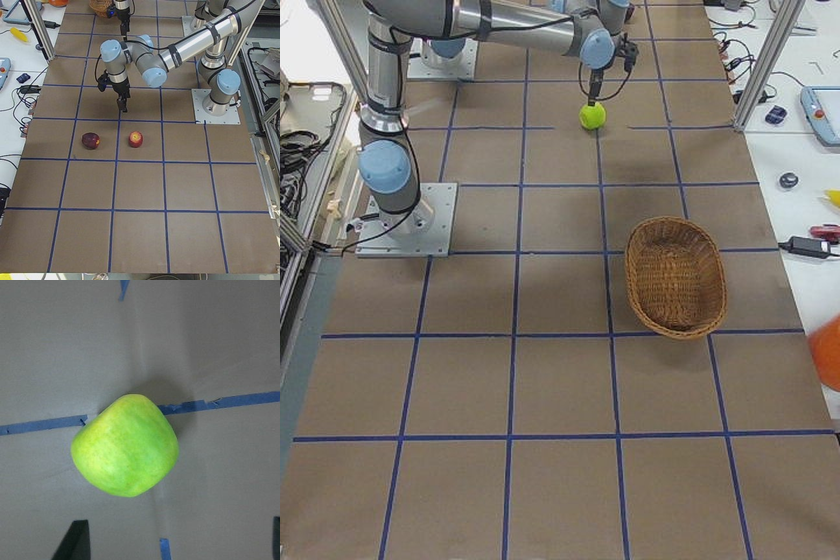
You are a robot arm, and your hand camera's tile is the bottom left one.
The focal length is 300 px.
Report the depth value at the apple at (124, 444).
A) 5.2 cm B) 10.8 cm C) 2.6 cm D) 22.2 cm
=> D
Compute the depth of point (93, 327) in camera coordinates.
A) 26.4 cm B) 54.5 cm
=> A
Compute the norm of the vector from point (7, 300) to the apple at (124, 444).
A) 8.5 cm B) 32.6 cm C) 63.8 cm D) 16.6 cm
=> D
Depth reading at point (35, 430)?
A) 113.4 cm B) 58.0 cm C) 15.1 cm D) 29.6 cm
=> D
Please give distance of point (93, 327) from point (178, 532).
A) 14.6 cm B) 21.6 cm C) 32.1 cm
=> B
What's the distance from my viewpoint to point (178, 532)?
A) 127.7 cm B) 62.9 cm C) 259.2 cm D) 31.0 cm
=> D
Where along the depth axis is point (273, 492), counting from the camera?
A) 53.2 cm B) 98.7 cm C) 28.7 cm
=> C
